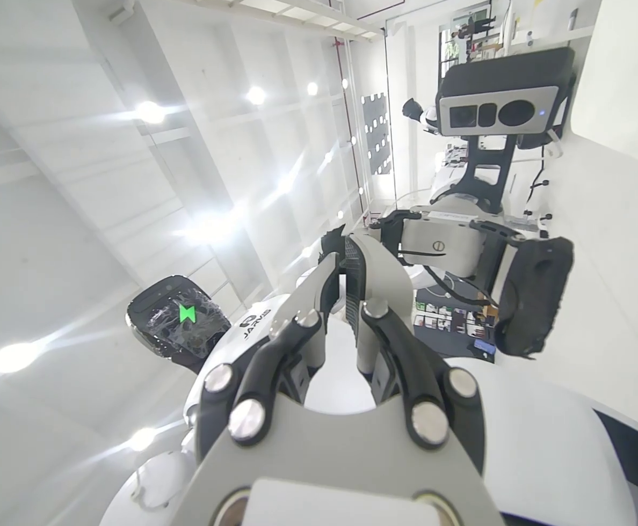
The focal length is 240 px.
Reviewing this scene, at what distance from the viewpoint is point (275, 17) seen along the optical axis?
4476 millimetres

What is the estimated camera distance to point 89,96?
303.0cm

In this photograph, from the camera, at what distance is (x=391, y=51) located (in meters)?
5.370

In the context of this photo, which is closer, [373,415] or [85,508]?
[373,415]

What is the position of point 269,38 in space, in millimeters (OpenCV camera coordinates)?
(-927, -4349, 4514)

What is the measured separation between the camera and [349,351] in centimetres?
42.6

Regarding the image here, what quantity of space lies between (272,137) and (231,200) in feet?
5.322

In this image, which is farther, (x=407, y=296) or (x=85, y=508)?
(x=85, y=508)

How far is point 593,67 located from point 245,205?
15.371 feet

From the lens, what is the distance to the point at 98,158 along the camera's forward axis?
3168mm

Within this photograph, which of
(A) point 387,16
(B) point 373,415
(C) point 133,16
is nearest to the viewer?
(B) point 373,415

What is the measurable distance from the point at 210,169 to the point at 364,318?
15.573 feet

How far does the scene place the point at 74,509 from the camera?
3.353 meters

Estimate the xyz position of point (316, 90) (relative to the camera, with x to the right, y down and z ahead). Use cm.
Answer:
(-3.5, -410.4, 549.5)

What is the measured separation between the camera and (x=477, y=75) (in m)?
0.134

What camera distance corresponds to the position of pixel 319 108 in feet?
18.441

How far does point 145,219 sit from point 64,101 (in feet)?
4.827

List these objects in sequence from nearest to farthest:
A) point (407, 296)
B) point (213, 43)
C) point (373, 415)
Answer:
point (373, 415) < point (407, 296) < point (213, 43)

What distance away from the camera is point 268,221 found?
5.058 metres

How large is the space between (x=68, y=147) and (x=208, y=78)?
7.135ft

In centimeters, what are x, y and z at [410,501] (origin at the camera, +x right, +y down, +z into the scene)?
(1.9, 4.8, 5.0)

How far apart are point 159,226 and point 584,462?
4.454m
